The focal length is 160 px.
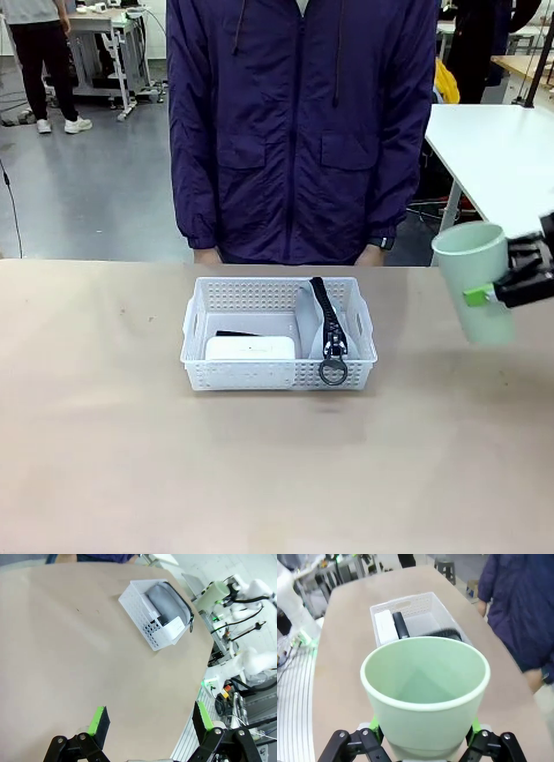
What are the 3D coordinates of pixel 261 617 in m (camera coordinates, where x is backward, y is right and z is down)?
(-2.471, 2.515, -1.014)

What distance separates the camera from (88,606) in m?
0.36

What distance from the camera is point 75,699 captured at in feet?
0.85

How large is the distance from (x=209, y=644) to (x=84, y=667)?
0.83 m

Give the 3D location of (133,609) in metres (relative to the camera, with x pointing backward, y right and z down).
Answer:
(-0.430, -0.023, -0.165)

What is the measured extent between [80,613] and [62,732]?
25.4 centimetres

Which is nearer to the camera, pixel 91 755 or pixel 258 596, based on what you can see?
pixel 91 755

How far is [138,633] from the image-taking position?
0.45 metres

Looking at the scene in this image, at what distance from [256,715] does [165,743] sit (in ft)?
10.62

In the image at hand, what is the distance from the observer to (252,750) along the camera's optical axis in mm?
66

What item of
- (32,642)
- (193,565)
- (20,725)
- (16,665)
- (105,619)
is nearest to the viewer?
(20,725)

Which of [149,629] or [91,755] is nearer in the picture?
[91,755]

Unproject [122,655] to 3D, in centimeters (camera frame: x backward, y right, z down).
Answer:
(-37.6, -4.7, -2.5)

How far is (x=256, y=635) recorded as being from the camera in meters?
2.73

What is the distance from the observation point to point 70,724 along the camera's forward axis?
23.5 centimetres

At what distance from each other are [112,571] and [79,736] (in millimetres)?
556

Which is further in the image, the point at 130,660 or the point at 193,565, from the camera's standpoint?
the point at 193,565

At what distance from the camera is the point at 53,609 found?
284 millimetres

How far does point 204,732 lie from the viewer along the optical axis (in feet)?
0.33

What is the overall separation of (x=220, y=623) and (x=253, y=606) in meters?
1.30

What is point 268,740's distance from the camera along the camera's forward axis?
2.877 feet

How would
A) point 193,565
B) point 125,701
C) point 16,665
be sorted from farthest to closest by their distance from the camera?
1. point 193,565
2. point 125,701
3. point 16,665

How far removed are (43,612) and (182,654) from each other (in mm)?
498
